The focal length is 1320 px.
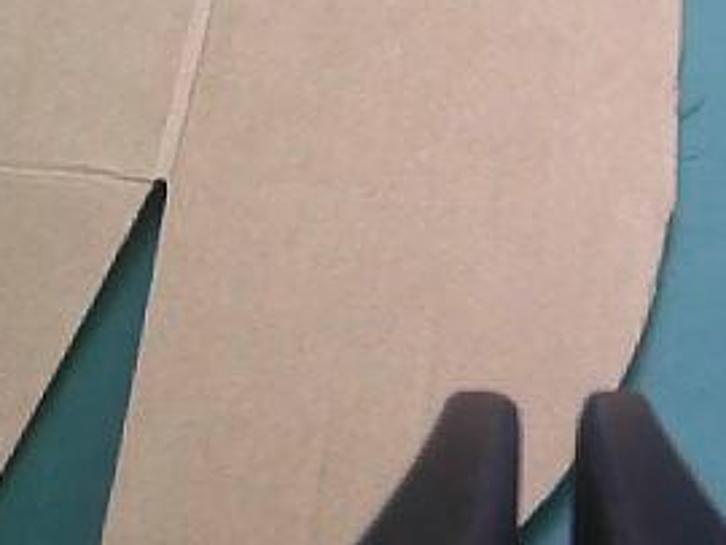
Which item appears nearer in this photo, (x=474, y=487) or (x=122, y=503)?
(x=474, y=487)

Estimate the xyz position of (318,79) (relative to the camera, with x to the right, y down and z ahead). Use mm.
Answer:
(-9, -38, 260)

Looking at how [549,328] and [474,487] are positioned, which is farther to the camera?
[549,328]

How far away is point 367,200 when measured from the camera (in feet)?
0.821

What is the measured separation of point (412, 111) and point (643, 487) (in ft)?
0.536

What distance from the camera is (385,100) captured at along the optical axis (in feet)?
0.842

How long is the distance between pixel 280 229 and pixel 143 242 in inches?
1.00

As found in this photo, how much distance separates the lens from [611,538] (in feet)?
0.306

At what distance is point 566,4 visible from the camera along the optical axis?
10.13 inches

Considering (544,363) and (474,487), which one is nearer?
(474,487)

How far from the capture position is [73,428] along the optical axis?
0.803ft

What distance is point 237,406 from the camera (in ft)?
0.790

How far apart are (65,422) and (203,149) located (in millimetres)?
55

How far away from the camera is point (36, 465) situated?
0.799ft

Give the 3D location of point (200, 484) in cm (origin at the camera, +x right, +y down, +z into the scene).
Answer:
(-2.7, 3.6, 23.7)

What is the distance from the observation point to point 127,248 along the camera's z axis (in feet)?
0.835

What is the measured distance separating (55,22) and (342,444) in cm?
10.6

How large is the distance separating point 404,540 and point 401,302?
15.0 cm

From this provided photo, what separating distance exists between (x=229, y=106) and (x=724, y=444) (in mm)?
113

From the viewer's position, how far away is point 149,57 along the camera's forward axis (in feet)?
0.878

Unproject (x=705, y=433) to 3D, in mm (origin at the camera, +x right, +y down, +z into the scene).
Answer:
(59, 28, 227)
